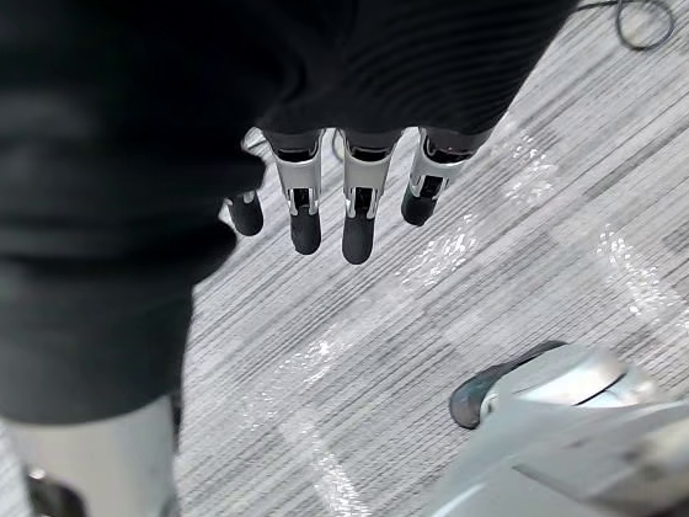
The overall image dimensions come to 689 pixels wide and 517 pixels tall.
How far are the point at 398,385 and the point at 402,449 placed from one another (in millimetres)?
91

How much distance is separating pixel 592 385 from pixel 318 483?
1.460 feet

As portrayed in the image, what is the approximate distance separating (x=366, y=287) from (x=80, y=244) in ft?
1.872

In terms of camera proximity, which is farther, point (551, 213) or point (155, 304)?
point (551, 213)

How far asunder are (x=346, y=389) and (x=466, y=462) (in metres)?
0.346

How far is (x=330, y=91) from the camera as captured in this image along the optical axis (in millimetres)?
71

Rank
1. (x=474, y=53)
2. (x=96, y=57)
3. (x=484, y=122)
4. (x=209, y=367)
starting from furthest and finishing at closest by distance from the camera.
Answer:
(x=209, y=367), (x=484, y=122), (x=474, y=53), (x=96, y=57)

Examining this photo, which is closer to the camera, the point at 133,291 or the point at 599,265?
the point at 133,291

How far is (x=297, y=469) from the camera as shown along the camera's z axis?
57.8 cm

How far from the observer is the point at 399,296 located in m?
0.593

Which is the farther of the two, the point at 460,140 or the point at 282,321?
the point at 282,321

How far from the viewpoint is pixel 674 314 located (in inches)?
20.20

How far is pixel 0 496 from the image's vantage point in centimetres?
70.9

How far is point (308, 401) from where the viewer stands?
0.594 meters

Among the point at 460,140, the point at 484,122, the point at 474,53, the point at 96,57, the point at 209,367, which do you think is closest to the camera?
the point at 96,57

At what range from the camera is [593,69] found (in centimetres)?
61.0

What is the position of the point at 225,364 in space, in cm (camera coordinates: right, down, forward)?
(-20.9, 18.7, 64.1)

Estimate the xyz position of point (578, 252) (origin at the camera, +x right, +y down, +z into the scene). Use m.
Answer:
(0.339, -0.007, 0.555)

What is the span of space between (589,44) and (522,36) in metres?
0.730

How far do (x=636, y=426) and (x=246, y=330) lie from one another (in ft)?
1.832

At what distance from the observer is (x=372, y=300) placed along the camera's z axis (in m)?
0.601

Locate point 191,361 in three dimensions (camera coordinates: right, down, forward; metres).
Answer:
(-0.278, 0.186, 0.660)

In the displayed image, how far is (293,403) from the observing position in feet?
1.967
